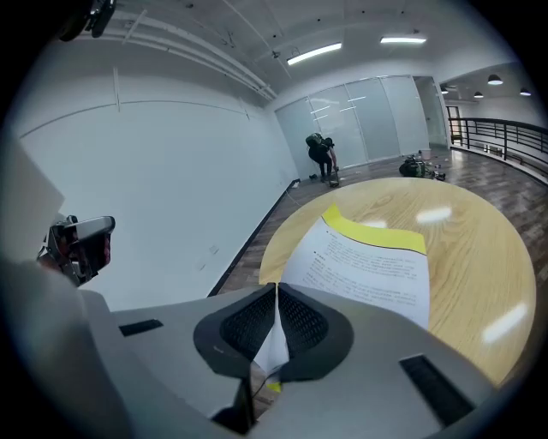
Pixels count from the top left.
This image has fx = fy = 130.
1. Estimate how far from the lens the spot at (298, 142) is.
3.56 m
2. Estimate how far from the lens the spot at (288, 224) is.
0.41 m
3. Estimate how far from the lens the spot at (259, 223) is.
2.19 m
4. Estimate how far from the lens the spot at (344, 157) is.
3.36 m
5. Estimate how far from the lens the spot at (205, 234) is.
1.30 m
